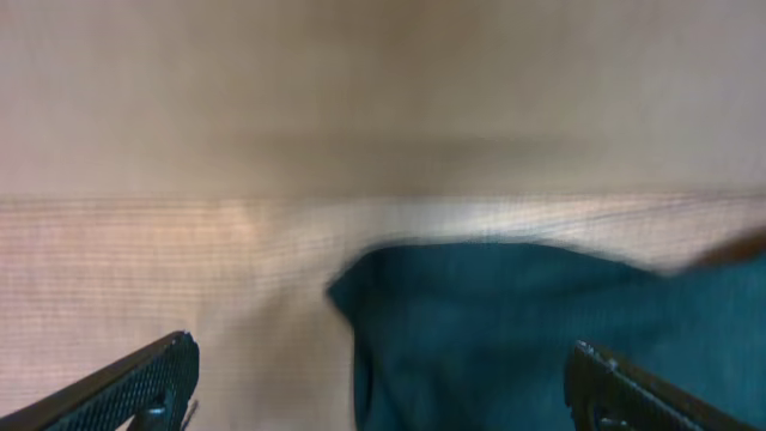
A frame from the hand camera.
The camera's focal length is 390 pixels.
What is the forward (approach-axis) distance from the jaw tips to the cloth @ column 469, row 315 (centimetres)? 9.9cm.
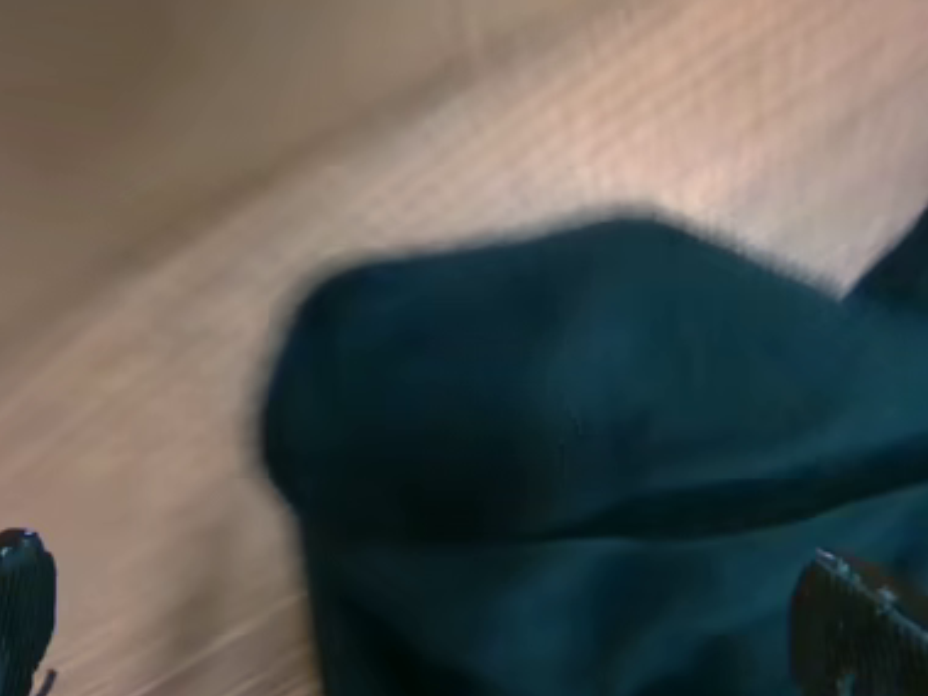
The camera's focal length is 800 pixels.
What is the forward (approach-axis) distance from the jaw tips to the black garment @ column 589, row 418 (centimetres)? 10.8cm.
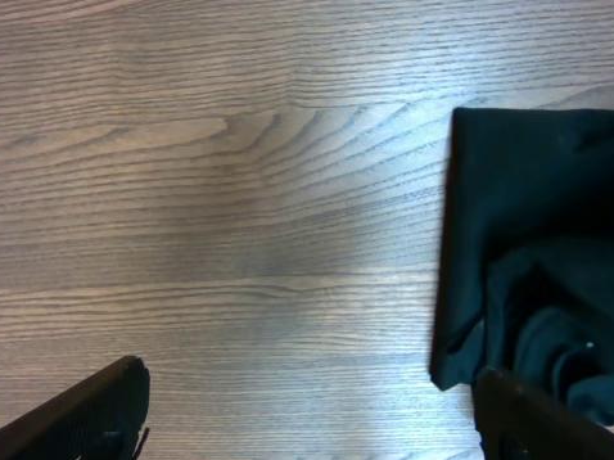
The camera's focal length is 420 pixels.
What is the forward (approach-axis) distance from the jaw tips to the dark garment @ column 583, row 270 (centimetres)? 18.2cm.
